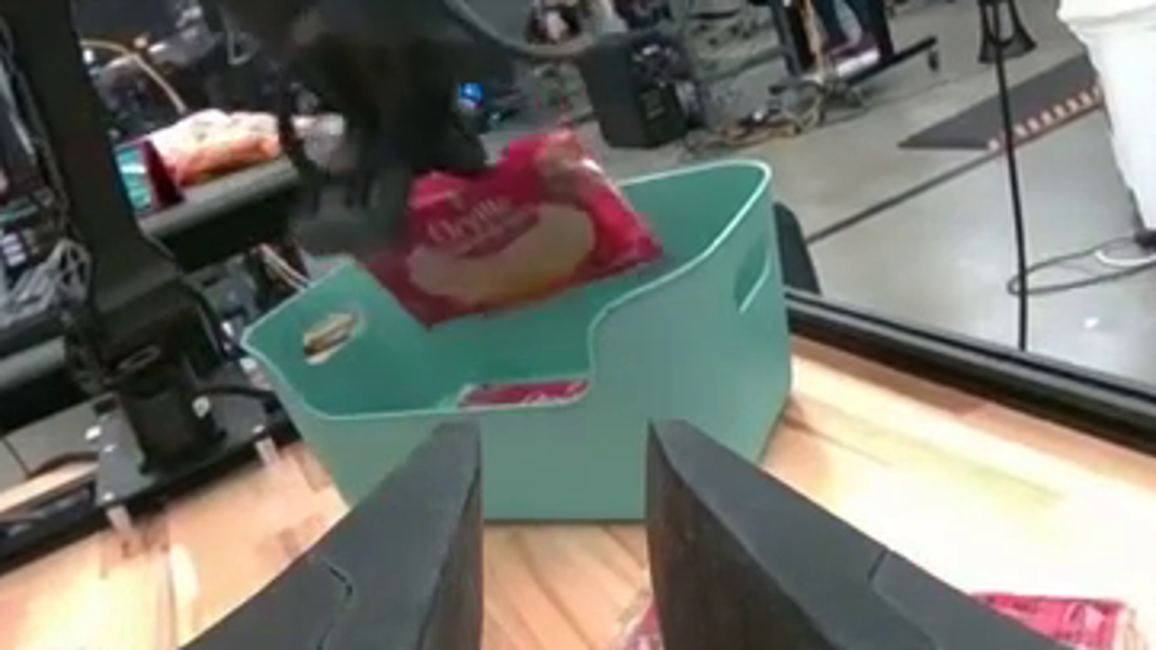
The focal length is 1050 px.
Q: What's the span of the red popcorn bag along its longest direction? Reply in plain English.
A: The true length of the red popcorn bag, not its pixel size, is 136 mm.
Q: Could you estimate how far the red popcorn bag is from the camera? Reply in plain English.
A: From the viewpoint of this photo, the red popcorn bag is 537 mm away.
